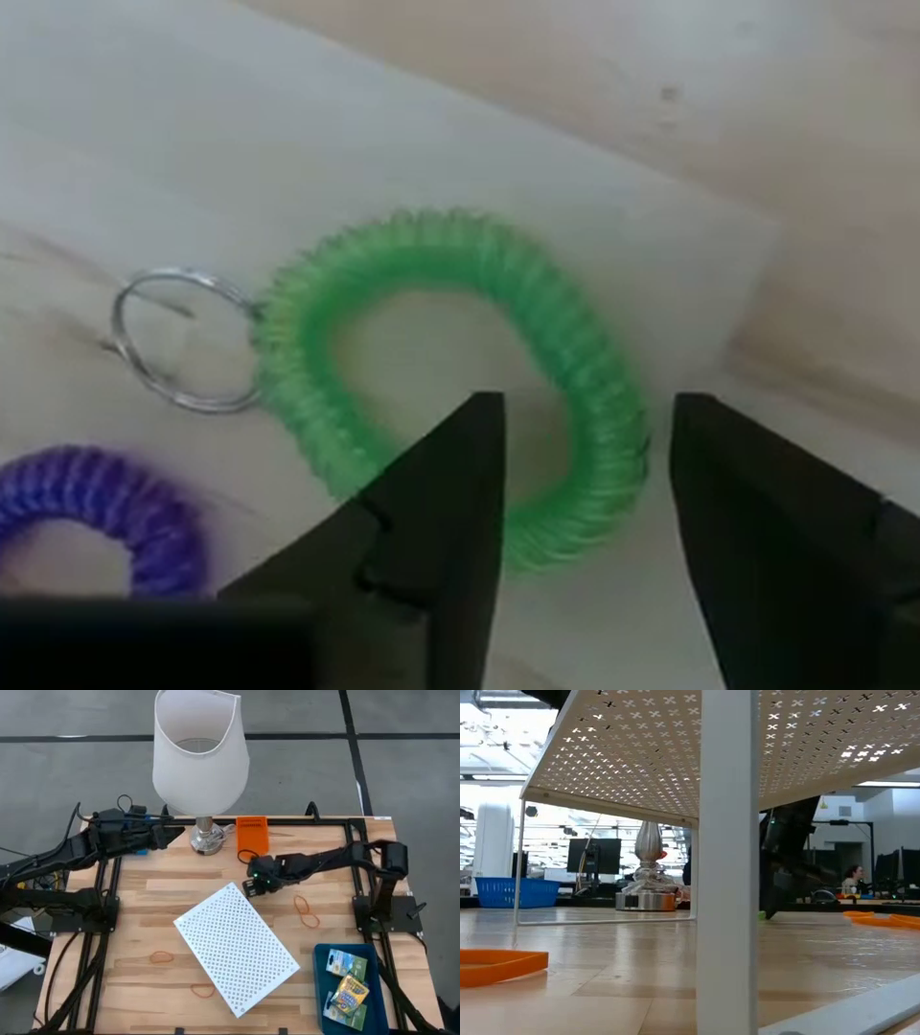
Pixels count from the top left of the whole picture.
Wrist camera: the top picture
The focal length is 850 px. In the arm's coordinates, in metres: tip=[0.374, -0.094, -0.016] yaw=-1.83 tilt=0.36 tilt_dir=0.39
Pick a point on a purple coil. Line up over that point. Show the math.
Purple coil: at (66, 526)
Spot straight below the gripper: (591, 425)
Error right in the picture ~ -0.075 m
Error up in the picture ~ -0.018 m
Picture right, in the arm's axes = (cos(yaw), sin(yaw)) = (cos(-1.83), sin(-1.83)) = (-0.256, -0.967)
Picture up, in the arm's axes = (-sin(yaw), cos(yaw)) = (0.967, -0.256)
Move = error right * picture right + error up * picture up = -0.075 * (-0.256, -0.967) + (-0.018) * (0.967, -0.256) = (0.002, 0.077) m
Target = tip + move = (0.374, -0.094) + (0.002, 0.077) = (0.376, -0.017) m
Distance to move = sqrt(0.002**2 + 0.077**2) = 0.077 m
Lined up before the move (within 0.02 m)? 0.077 >= 0.02, so no
